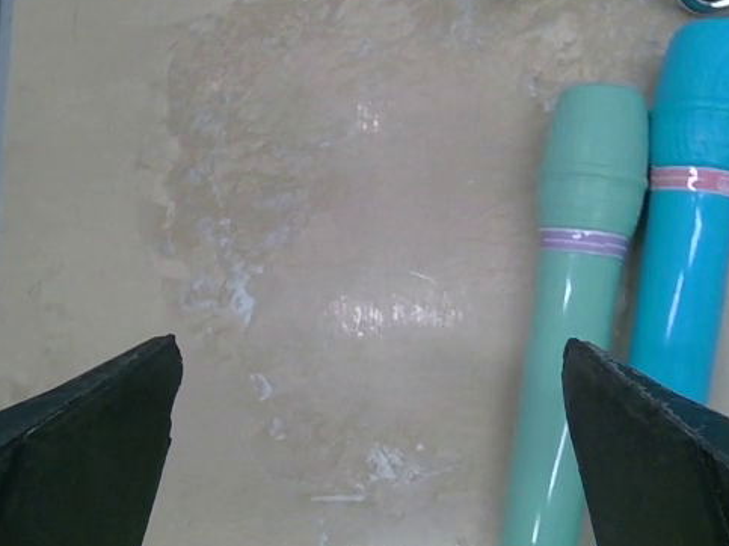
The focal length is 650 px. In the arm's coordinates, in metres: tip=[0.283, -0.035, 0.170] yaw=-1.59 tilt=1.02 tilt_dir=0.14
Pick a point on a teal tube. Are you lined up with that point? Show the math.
Teal tube: pixel (593, 183)
Spot straight below the gripper: (466, 355)
Offset right in the picture ≈ 0.057 m
Offset up in the picture ≈ 0.067 m
Picture right, in the arm's axes = (cos(yaw), sin(yaw)) = (cos(-1.59), sin(-1.59)) = (-0.019, -1.000)
Picture up, in the arm's axes = (-sin(yaw), cos(yaw)) = (1.000, -0.019)
Move = offset right × picture right + offset up × picture up = 0.057 × (-0.019, -1.000) + 0.067 × (1.000, -0.019) = (0.066, -0.058) m
New position = tip + move = (0.283, -0.035) + (0.066, -0.058) = (0.349, -0.093) m
Length of the move = √(0.066² + (-0.058)²) = 0.088 m
Lined up (within 0.02 m)? 0.088 ≥ 0.02, so no
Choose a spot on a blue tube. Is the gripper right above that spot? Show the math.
Blue tube: pixel (713, 85)
Spot straight below the gripper: (466, 355)
Offset right in the picture ≈ 0.103 m
Offset up in the picture ≈ 0.104 m
Picture right, in the arm's axes = (cos(yaw), sin(yaw)) = (cos(-1.59), sin(-1.59)) = (-0.019, -1.000)
Picture up, in the arm's axes = (-sin(yaw), cos(yaw)) = (1.000, -0.019)
Move = offset right × picture right + offset up × picture up = 0.103 × (-0.019, -1.000) + 0.104 × (1.000, -0.019) = (0.102, -0.105) m
New position = tip + move = (0.283, -0.035) + (0.102, -0.105) = (0.385, -0.140) m
Length of the move = √(0.102² + (-0.105)²) = 0.146 m
Lined up (within 0.02 m)? 0.146 ≥ 0.02, so no
